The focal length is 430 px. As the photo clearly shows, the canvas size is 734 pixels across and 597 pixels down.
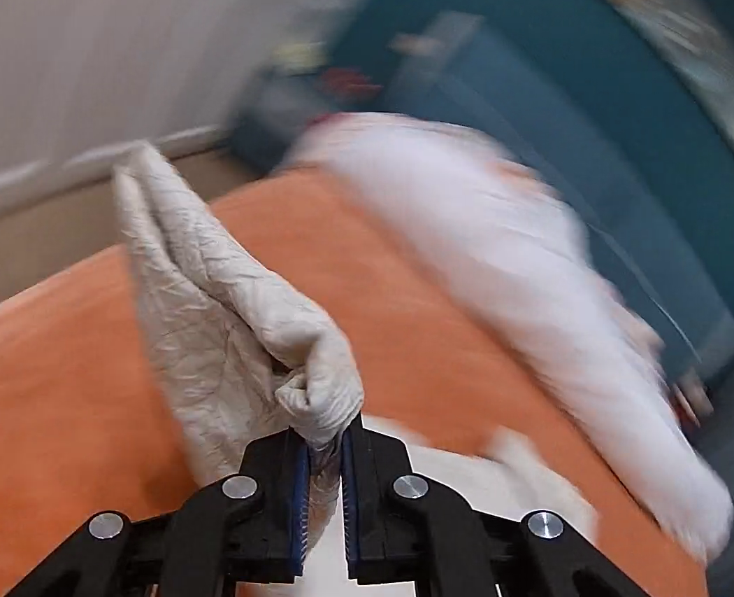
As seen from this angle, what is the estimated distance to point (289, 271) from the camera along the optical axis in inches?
21.81

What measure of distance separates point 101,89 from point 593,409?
1.374m

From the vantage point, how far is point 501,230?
841 millimetres

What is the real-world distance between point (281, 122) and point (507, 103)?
2.827ft

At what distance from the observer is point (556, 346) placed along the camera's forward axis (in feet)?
2.746

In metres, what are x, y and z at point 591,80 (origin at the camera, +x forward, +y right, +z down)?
(1.392, 0.910, -0.850)

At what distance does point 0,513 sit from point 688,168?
211.3 centimetres

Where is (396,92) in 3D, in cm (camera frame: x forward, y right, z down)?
(153.6, 12.6, -79.3)

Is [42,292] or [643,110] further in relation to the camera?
[643,110]

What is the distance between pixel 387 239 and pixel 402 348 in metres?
0.303

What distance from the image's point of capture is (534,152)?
1495 millimetres

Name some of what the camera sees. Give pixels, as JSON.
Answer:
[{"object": "cuff", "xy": [314, 385]}]

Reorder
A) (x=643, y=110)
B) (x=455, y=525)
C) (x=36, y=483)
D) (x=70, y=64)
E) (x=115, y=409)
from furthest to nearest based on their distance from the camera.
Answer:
(x=643, y=110) → (x=70, y=64) → (x=115, y=409) → (x=36, y=483) → (x=455, y=525)

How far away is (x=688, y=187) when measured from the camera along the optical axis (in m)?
1.411

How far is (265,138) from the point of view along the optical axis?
5.102 feet

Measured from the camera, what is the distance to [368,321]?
0.602 metres

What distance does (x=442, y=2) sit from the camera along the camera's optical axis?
4.748ft

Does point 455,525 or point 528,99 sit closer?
point 455,525
